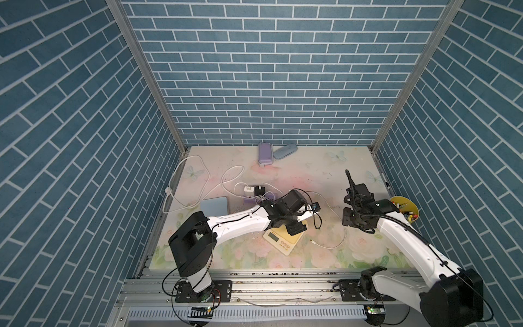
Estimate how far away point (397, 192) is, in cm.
106.5
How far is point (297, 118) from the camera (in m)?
1.10
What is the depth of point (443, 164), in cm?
78.0
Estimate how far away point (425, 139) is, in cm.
86.8
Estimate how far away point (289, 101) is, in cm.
102.0
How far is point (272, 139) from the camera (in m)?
1.23
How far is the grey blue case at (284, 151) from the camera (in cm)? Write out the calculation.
Real size ≈ 16.4 cm
Edges: (273, 157), (296, 145)
Apparent size = √((296 − 273)² + (157 − 145)²) = 26 px
Focal length ≈ 200 px
Depth = focal length × real size / apparent size = 200 × 16.4 / 26 = 126.2 cm
